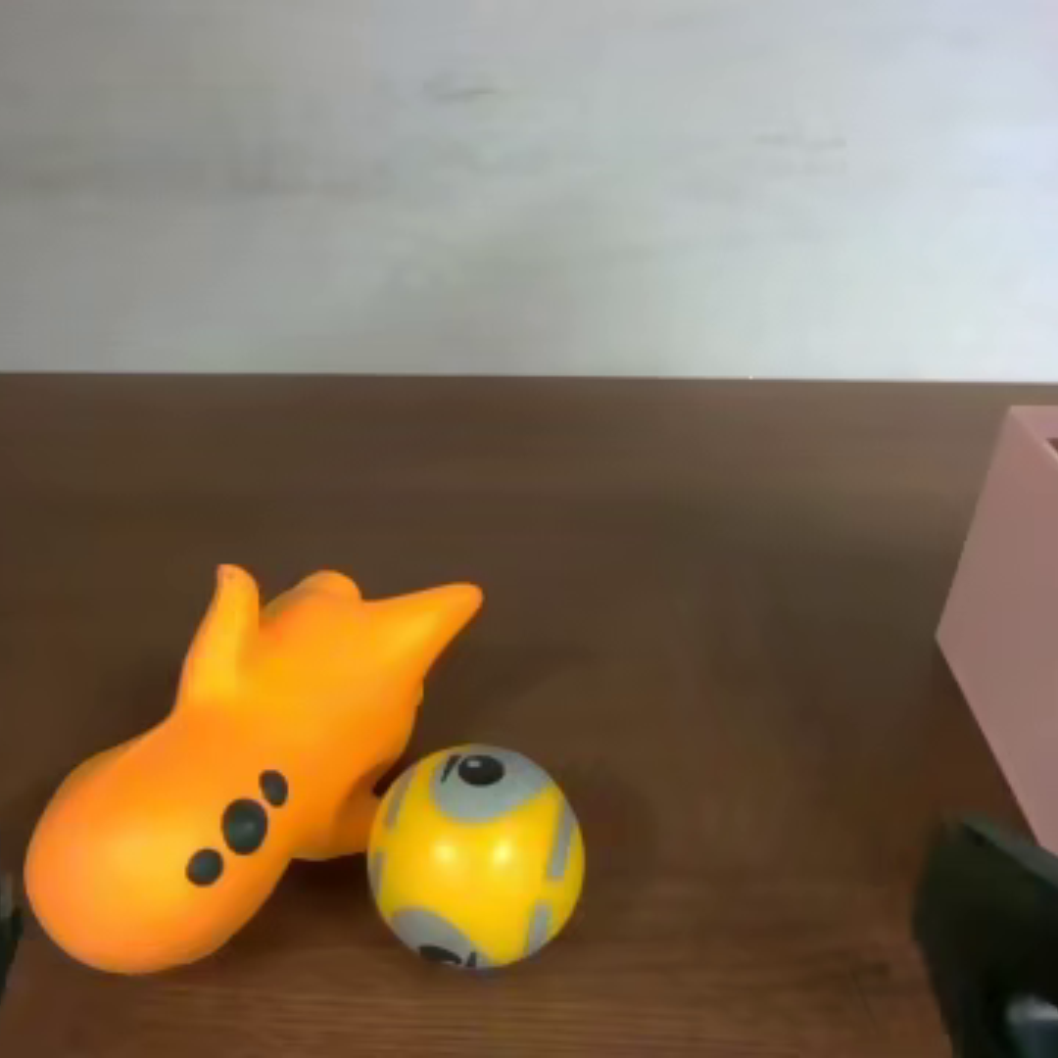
Query: Set the gripper width for the yellow ball near (474, 853): how wide is it?
Result: around 56 mm
Query: What is the distance between the camera and the yellow ball near (474, 853)?
Result: around 235 mm
Query: How much distance separates the camera from the orange toy near (230, 794)?
Result: around 249 mm
